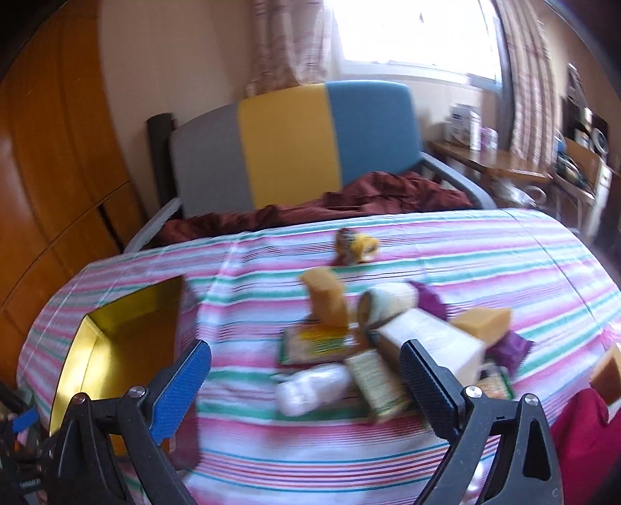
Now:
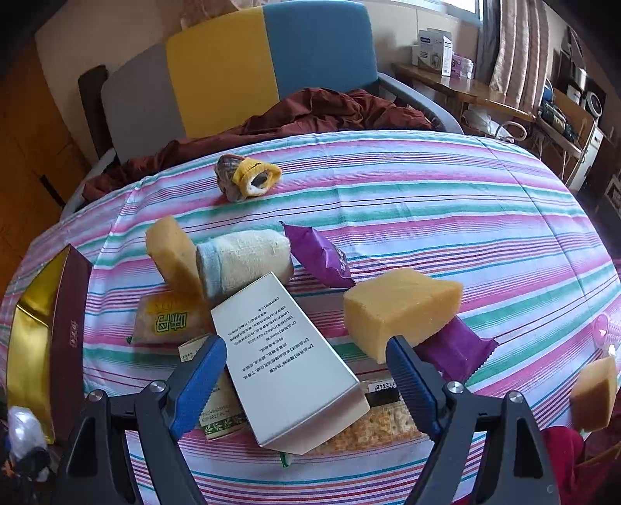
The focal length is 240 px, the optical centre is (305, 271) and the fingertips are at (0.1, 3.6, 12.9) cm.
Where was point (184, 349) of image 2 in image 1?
[352, 359]
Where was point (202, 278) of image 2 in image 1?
[366, 311]
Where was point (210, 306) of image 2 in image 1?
[364, 331]
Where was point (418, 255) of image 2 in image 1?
[480, 301]
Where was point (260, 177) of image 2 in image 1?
[369, 248]
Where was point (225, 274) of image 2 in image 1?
[387, 307]
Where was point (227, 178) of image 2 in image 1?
[347, 246]
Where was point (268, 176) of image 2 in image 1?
[374, 248]
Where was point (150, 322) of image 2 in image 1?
[305, 346]
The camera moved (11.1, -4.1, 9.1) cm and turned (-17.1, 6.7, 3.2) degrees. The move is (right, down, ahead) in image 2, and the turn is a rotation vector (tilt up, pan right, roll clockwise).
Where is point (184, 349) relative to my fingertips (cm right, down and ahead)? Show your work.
Same point in image 1: (352, 359)
Lens distortion: too large to triangulate
Depth by eye ~ 15.3 cm
Right of the camera ~ -8.9 cm
Down from the camera ~ 5.7 cm
Offset = (right, down, depth) - fingertips = (-8.9, 5.7, 15.3) - (0.1, 3.6, 12.9) = (-9.0, 2.1, 2.4) cm
Between the fingers? no
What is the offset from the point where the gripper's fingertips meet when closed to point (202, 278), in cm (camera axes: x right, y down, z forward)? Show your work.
Same point in image 1: (366, 311)
Lens distortion: too large to triangulate
Depth by eye ~ 15.6 cm
Right of the camera ~ -7.1 cm
Down from the camera ~ 0.5 cm
Offset = (right, down, depth) - fingertips = (-7.1, 0.5, 15.6) - (0.1, 3.6, 12.9) = (-7.2, -3.1, 2.7) cm
Between the fingers? no
